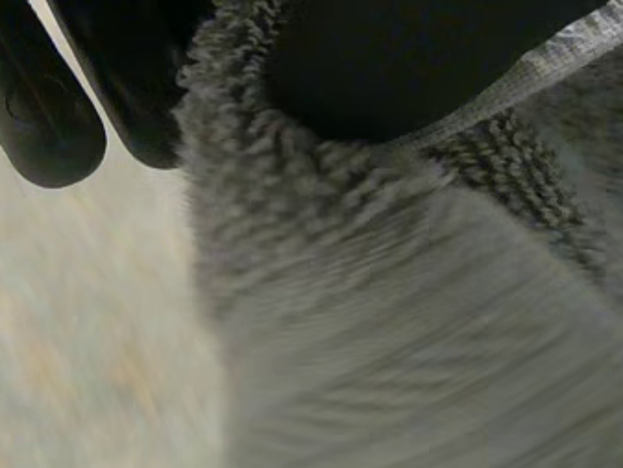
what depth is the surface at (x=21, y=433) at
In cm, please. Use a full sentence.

From the lens, the surface at (x=21, y=433) is about 50.6 cm away.

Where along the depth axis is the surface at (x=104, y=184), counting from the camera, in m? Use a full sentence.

Looking through the camera, the surface at (x=104, y=184) is about 0.531 m away.

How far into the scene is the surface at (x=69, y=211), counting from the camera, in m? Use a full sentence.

The distance from the camera to the surface at (x=69, y=211) is 0.524 m.

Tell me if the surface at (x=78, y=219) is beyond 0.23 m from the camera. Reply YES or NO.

YES

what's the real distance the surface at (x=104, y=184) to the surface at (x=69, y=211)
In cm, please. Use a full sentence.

In the real scene, the surface at (x=104, y=184) and the surface at (x=69, y=211) are separated by 3.3 cm, point to point.

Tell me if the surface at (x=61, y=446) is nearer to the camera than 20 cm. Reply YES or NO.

NO

